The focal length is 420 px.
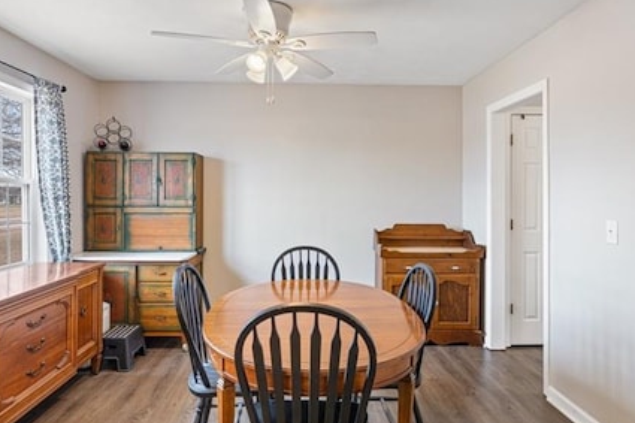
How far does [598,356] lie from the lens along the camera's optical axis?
234 centimetres

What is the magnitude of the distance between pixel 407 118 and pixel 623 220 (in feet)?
8.18

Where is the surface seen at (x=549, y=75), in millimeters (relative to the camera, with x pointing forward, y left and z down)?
(2841, -1571, -920)

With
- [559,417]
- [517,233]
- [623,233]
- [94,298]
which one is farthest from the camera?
[517,233]

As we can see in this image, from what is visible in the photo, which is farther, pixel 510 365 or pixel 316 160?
pixel 316 160

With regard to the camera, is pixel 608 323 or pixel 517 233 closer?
pixel 608 323

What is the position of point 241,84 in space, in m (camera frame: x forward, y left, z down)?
(4.25, 0.77, -1.28)

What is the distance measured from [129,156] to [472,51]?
3.11 meters

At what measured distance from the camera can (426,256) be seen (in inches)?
150

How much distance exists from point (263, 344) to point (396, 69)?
9.63ft

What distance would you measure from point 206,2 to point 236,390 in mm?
2124

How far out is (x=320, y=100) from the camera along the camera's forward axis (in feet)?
14.1

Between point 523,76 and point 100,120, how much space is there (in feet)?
12.7

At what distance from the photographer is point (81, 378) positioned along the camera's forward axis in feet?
10.2

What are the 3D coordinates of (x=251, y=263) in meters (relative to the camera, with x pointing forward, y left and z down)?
(4.28, 0.67, 0.53)

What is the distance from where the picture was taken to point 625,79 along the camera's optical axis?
2152 millimetres

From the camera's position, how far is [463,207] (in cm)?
432

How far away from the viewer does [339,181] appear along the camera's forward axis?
4301 mm

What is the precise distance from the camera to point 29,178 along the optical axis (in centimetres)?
332

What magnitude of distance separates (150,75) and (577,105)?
3.53m

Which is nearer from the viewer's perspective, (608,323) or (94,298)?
(608,323)

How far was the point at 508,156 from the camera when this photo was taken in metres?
3.71

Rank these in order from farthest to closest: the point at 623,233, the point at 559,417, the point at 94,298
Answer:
the point at 94,298 → the point at 559,417 → the point at 623,233
